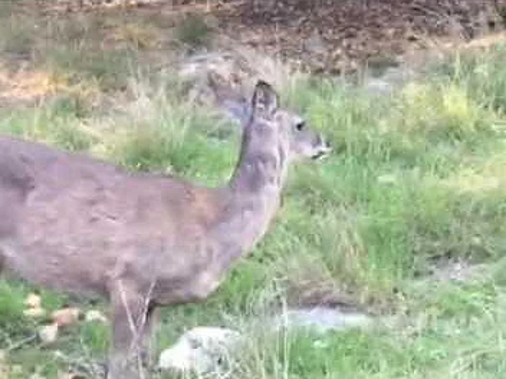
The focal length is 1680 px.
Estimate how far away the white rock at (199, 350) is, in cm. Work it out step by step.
Edge pixels: (161, 352), (233, 352)
True span ≈ 26.6 cm
Span in pixels = 233 − 161 = 72 px
Distance from the camera = focal length × true span / span in pixels = 1680 × 26.6 / 72 = 620.7 cm
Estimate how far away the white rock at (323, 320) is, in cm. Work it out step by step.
Edge pixels: (275, 317), (372, 321)
True span ≈ 39.4 cm
Span in pixels = √((372 − 275)² + (321 − 317)²) = 97 px
Distance from the camera = focal length × true span / span in pixels = 1680 × 39.4 / 97 = 682.4 cm
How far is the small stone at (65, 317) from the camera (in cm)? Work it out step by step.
Edge pixels: (51, 318), (80, 311)
True span ≈ 12.7 cm
Span in pixels = √((80 − 51)² + (318 − 311)²) = 30 px
Distance from the camera = focal length × true span / span in pixels = 1680 × 12.7 / 30 = 711.2 cm
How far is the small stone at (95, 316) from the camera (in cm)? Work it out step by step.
Edge pixels: (84, 317), (106, 318)
True span ≈ 9.3 cm
Span in pixels = √((106 − 84)² + (318 − 317)²) = 22 px
Distance from the camera = focal length × true span / span in pixels = 1680 × 9.3 / 22 = 710.2 cm
